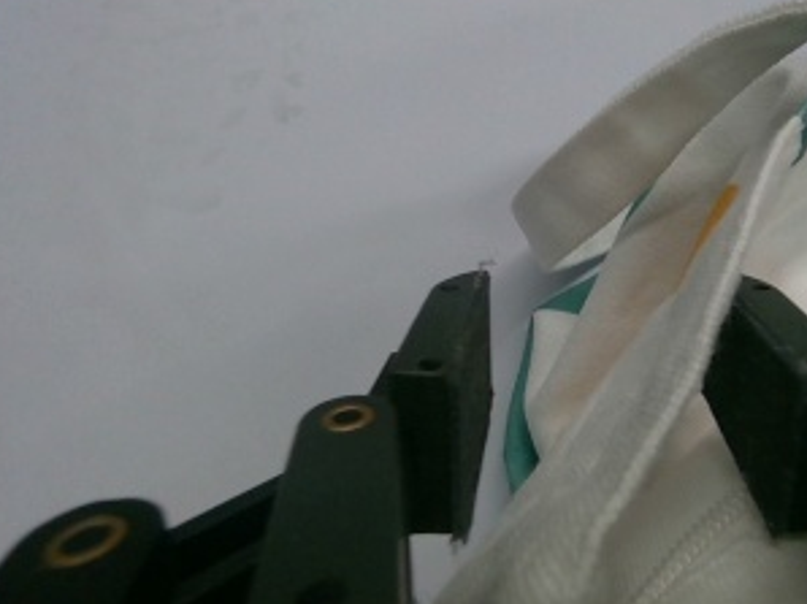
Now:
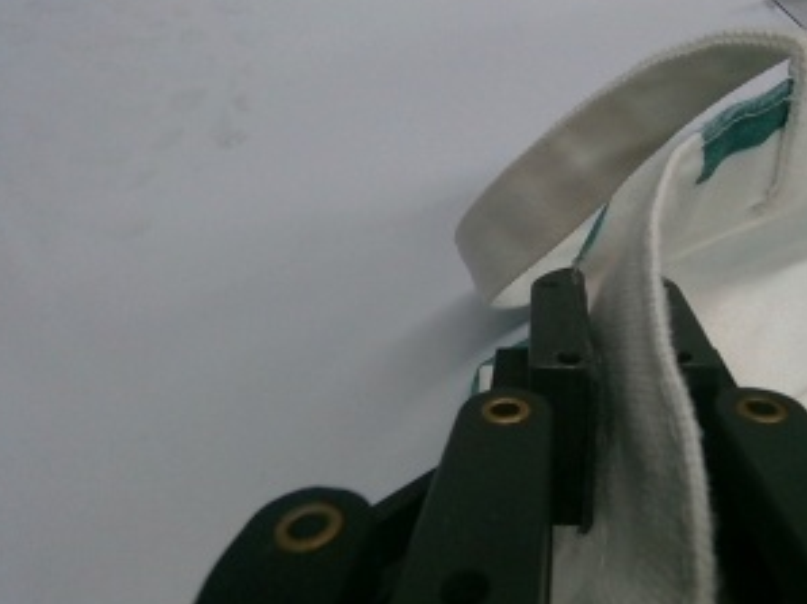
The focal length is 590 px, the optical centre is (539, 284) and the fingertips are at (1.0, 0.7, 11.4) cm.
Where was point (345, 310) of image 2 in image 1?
[408, 274]
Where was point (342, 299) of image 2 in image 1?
[405, 264]
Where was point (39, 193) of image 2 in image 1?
[121, 174]
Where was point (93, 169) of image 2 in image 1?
[167, 149]
